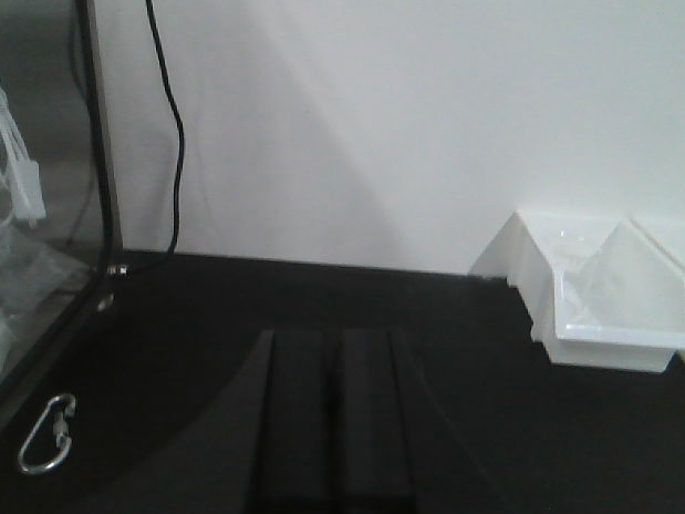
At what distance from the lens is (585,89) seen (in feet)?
2.332

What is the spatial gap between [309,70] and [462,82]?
20.2cm

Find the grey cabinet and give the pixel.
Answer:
(47, 132)

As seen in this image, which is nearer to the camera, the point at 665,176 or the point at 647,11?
the point at 647,11

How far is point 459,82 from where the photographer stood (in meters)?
0.715

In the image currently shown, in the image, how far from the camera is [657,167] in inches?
29.71

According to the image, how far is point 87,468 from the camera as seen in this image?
0.491m

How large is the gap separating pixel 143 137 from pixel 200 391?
0.384 meters

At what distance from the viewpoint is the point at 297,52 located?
708 mm

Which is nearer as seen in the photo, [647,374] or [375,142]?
[647,374]

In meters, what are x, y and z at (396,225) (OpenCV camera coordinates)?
(0.081, -0.047, 0.812)

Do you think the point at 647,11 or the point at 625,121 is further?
the point at 625,121

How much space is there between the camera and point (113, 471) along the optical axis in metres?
0.491

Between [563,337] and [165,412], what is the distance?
1.403 ft

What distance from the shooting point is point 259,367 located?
0.098 metres

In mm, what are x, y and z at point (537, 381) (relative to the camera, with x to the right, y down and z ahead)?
(218, 139, 629)

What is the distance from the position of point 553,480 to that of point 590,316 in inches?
12.01

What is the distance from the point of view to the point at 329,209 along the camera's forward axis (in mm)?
806
